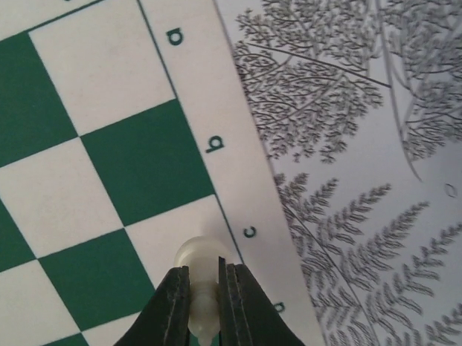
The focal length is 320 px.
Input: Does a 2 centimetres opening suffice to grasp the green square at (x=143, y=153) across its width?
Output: no
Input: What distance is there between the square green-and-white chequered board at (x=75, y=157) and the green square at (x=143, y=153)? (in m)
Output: around 0.024 metres
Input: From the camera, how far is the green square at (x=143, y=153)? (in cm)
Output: around 11.3 centimetres
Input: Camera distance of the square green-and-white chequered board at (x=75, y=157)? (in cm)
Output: around 11.3 centimetres
